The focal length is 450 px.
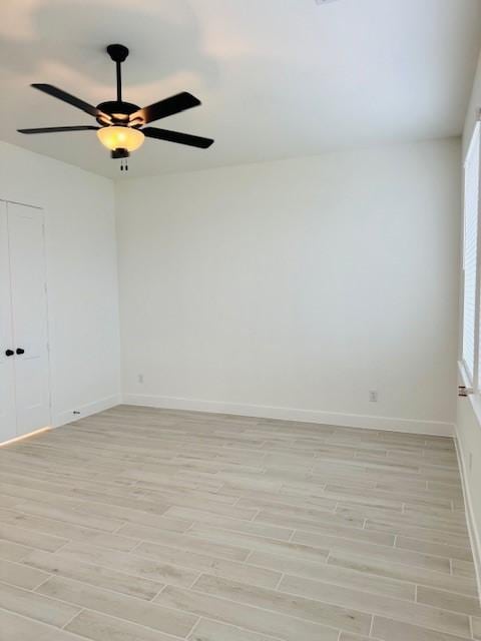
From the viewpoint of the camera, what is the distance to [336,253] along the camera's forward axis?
477 cm

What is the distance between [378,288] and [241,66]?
2617 mm

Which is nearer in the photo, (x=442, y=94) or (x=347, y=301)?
(x=442, y=94)

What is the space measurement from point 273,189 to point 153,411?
3.00m

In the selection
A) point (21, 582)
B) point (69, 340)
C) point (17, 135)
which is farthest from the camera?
point (69, 340)

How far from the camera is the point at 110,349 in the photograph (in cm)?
577

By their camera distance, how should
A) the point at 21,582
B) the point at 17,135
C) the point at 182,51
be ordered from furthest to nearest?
the point at 17,135 > the point at 182,51 > the point at 21,582

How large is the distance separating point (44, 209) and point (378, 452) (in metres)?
4.12

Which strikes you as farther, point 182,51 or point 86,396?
point 86,396

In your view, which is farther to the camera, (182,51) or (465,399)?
(465,399)

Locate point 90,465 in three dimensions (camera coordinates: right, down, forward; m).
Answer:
(-1.27, 1.23, 3.79)

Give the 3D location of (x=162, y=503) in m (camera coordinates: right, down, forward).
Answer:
(-0.53, 1.25, 3.07)

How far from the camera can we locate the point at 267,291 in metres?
5.09

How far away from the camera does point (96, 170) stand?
17.4 ft

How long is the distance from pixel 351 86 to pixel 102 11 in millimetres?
1705

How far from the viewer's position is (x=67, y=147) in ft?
14.5

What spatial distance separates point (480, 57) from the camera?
265 centimetres

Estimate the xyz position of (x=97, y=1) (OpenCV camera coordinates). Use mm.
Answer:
(-702, -1568, 2201)

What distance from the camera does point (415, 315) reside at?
14.7 feet

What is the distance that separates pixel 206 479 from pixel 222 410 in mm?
1909

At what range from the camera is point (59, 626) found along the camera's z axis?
6.34ft

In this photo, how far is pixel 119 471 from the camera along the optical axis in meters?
3.65

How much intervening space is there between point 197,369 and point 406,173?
3.17 meters
